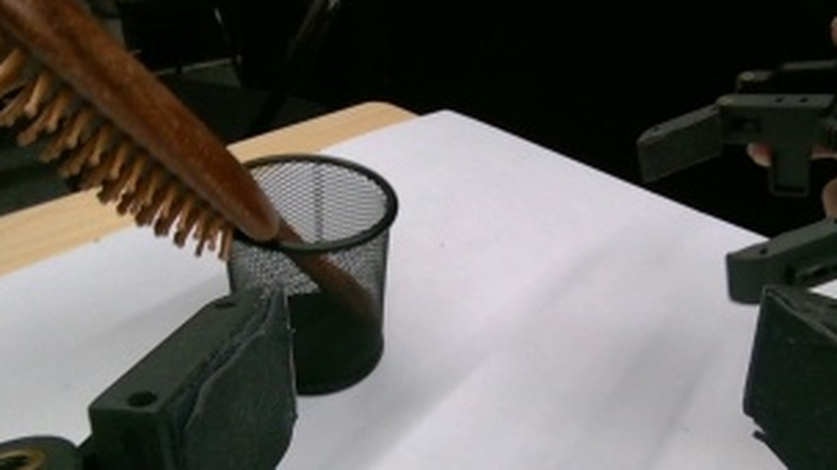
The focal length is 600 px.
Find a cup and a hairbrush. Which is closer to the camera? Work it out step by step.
Cup: at (330, 197), depth ≈ 33.3 cm
Hairbrush: at (12, 40), depth ≈ 16.4 cm
Comparison: 16.4 < 33.3
Answer: hairbrush
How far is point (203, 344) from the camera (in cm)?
8.1
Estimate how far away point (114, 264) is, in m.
0.38
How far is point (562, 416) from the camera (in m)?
0.34
